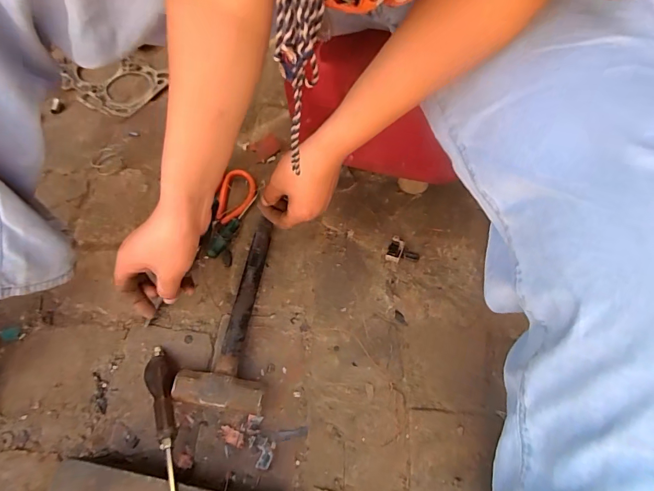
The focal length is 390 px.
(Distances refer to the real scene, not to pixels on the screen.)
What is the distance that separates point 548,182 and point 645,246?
6.7 cm

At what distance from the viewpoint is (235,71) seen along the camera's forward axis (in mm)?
320

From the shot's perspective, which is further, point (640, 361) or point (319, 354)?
point (319, 354)

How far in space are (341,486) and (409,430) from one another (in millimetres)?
97

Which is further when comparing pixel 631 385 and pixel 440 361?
pixel 440 361

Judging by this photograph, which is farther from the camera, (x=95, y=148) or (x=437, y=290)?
(x=95, y=148)

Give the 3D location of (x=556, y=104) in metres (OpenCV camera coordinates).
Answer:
(0.156, -0.096, 0.267)

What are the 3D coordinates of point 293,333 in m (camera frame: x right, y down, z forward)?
(-0.043, 0.114, 0.508)

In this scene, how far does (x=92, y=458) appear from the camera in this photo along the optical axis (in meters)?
0.430

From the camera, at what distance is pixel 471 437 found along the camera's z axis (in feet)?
1.479

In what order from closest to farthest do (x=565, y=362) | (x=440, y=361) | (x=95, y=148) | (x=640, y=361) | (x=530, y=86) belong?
(x=640, y=361) → (x=565, y=362) → (x=530, y=86) → (x=440, y=361) → (x=95, y=148)

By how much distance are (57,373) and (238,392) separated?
0.229 meters

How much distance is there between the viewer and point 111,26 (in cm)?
33.3

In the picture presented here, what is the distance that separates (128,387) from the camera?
0.464 meters

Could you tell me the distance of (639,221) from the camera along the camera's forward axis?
216 millimetres

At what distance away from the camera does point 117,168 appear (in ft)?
2.027

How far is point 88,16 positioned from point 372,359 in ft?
1.460

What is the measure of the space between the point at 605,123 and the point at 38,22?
0.422m

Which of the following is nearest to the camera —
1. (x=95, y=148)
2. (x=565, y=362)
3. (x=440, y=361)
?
(x=565, y=362)

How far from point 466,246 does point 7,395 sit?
0.615m

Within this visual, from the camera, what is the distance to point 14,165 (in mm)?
358

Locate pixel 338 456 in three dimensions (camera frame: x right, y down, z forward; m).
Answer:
(0.013, 0.236, 0.440)

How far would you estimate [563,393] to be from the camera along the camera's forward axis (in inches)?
10.14
